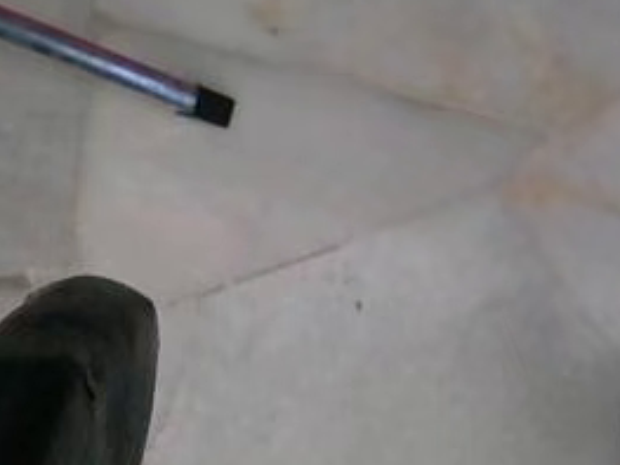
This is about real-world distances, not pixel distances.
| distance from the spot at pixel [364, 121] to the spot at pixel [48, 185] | 24 centimetres |
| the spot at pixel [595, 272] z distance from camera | 64 centimetres |
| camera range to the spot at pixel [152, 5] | 72 centimetres |
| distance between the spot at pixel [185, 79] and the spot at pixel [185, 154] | 6 centimetres |
